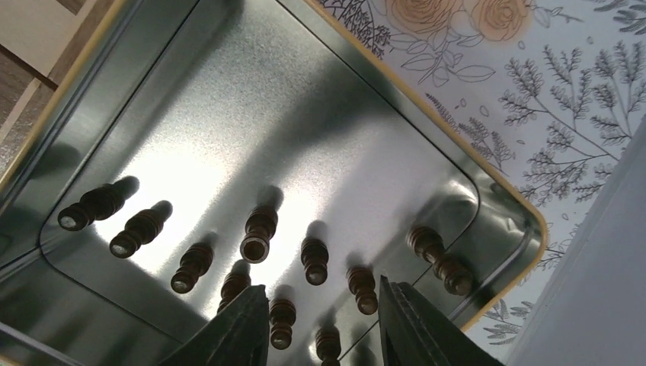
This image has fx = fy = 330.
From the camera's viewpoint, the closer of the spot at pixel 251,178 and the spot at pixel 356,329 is the spot at pixel 251,178.
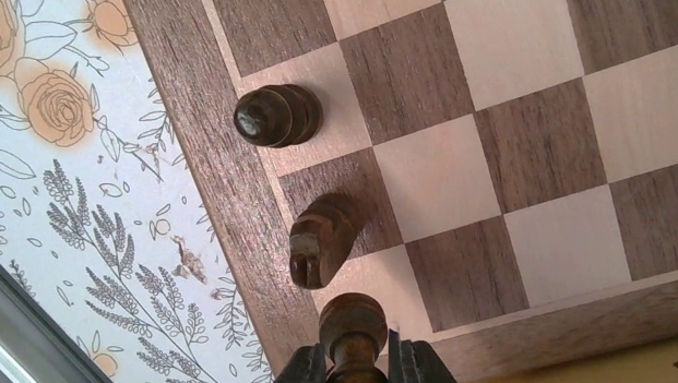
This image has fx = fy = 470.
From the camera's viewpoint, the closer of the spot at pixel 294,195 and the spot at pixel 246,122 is the spot at pixel 246,122.
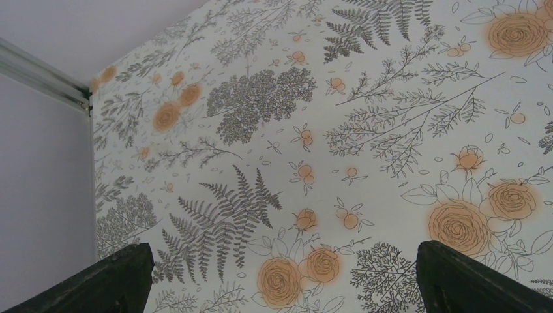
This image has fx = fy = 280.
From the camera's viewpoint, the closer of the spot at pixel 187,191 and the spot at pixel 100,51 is the spot at pixel 187,191.
